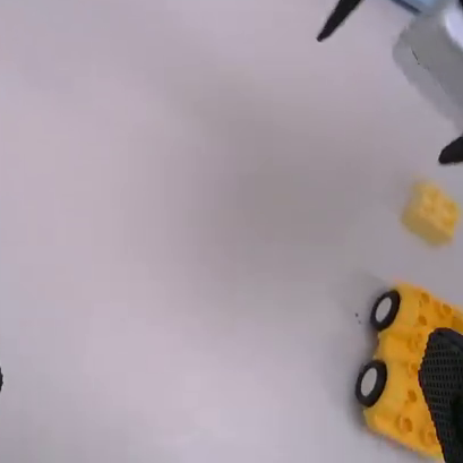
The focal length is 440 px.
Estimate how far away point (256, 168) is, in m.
0.332
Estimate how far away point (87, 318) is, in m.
0.251
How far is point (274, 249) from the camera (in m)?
0.303
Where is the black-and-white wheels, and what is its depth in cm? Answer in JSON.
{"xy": [371, 380], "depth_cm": 25.9}
